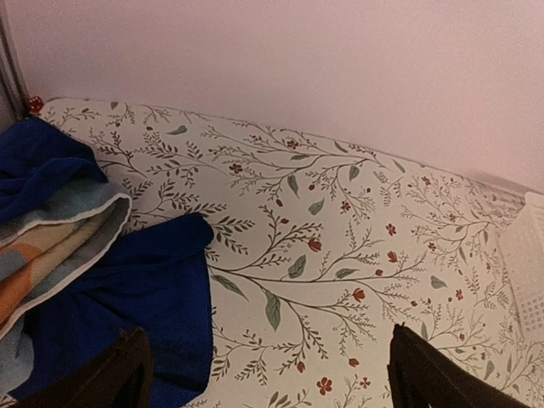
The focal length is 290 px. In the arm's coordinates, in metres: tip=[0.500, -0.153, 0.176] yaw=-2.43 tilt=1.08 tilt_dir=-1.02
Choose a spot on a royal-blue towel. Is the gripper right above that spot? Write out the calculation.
Royal-blue towel: pixel (150, 282)
Spot straight below the gripper: (219, 363)
Error right in the picture ~ -0.069 m
Error up in the picture ~ 0.064 m
Picture right, in the arm's axes = (cos(yaw), sin(yaw)) = (cos(-2.43), sin(-2.43)) = (-0.757, -0.653)
Picture up, in the arm's axes = (-sin(yaw), cos(yaw)) = (0.653, -0.757)
Move = error right * picture right + error up * picture up = -0.069 * (-0.757, -0.653) + 0.064 * (0.653, -0.757) = (0.094, -0.003) m
New position = tip + move = (0.500, -0.153) + (0.094, -0.003) = (0.594, -0.156) m
Length of the move = sqrt(0.094**2 + (-0.003)**2) = 0.094 m
Lined up (within 0.02 m)? 0.094 >= 0.02, so no
